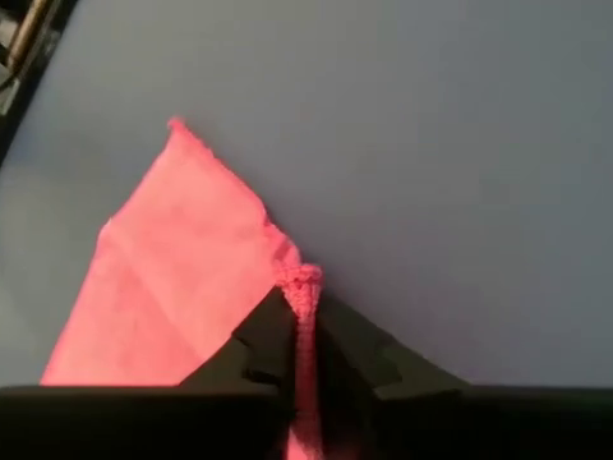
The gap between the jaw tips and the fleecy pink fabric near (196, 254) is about 6.3 in.
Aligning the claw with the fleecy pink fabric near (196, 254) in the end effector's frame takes 1.9 in to the left and 2.0 in down.
